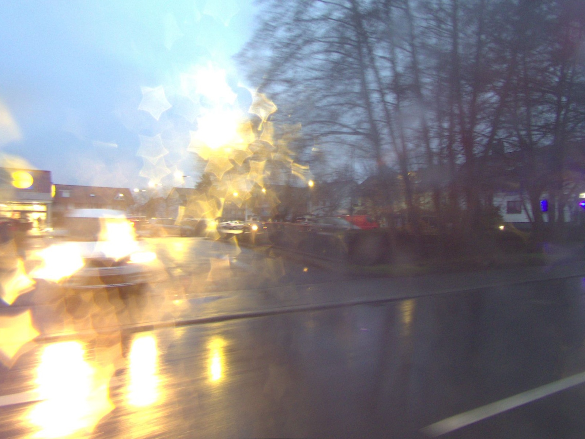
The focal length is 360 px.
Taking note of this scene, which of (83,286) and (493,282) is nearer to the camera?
(83,286)

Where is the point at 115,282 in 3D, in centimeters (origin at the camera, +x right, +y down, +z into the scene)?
(-336, 114, 670)

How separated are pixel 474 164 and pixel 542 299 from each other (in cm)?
902

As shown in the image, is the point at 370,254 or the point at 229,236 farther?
the point at 229,236

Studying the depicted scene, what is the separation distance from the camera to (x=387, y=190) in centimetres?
1430

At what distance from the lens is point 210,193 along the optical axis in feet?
64.7

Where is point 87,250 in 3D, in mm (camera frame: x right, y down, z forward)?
(-3832, 558, 6609)

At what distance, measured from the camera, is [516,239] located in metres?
23.5

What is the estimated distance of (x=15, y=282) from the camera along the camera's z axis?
7.46 m

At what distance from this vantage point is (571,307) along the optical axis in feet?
21.3

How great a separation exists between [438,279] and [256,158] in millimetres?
10361

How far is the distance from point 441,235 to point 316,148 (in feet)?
23.1

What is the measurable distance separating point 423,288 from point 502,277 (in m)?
3.09

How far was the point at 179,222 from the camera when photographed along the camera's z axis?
32469mm

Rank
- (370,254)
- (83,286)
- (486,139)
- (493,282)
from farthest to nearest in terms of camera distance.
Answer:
(370,254) > (486,139) > (493,282) > (83,286)

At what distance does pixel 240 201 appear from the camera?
66.5ft

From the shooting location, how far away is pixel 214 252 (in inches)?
521

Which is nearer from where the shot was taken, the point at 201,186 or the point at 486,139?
the point at 486,139

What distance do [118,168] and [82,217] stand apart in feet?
7.32

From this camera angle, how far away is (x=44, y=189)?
3856 centimetres

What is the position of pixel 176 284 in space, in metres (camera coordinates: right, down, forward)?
(-2.65, 1.43, 8.14)

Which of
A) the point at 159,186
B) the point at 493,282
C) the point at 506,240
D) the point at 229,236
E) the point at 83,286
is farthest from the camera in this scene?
the point at 159,186

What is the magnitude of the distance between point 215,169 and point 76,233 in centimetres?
1037
